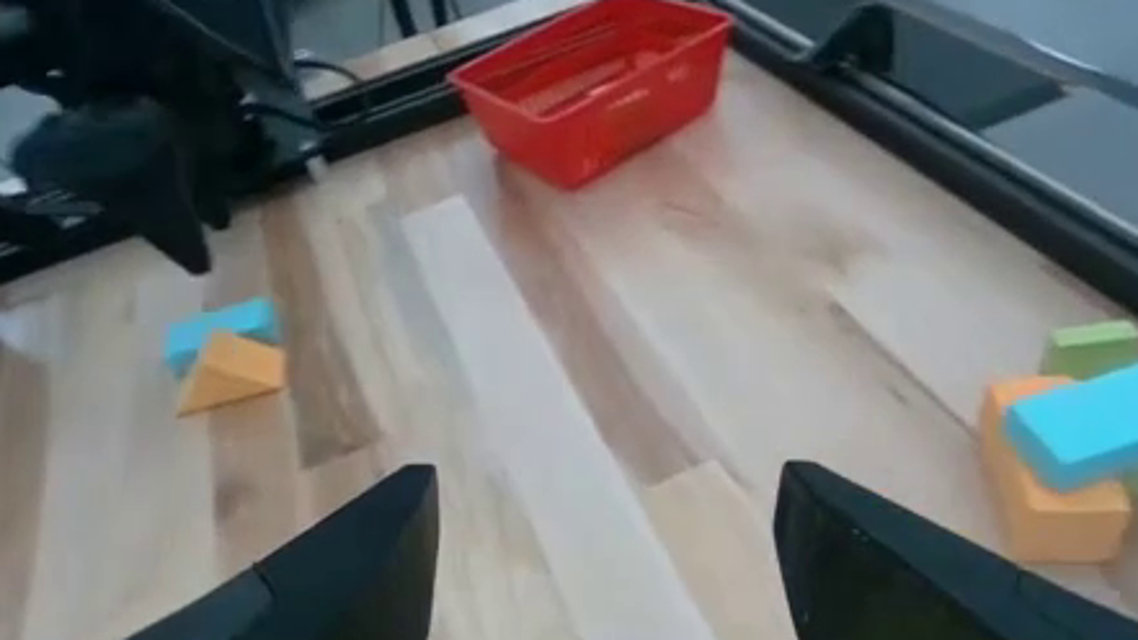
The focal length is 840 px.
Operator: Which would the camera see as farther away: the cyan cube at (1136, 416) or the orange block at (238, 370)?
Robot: The orange block
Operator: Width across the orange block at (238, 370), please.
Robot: 1.4 inches
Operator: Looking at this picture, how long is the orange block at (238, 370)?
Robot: 1.9 inches
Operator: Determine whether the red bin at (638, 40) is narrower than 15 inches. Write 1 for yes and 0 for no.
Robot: 1
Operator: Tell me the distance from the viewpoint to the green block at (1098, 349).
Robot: 12.3 inches
